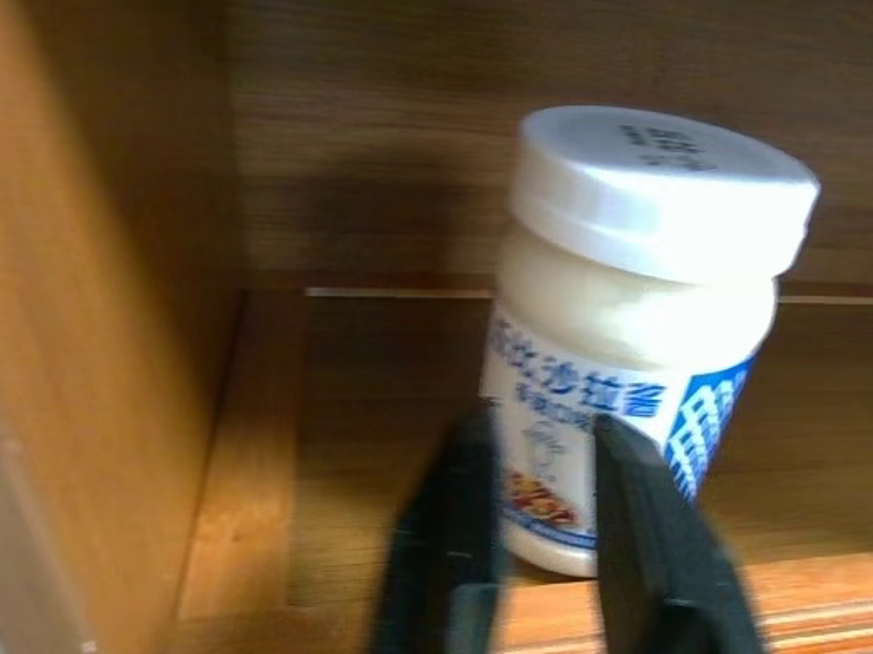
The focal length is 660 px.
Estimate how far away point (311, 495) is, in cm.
17.0
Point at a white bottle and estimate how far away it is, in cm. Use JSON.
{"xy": [646, 250], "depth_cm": 11.0}
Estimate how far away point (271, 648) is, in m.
0.132
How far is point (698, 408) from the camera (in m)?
0.130
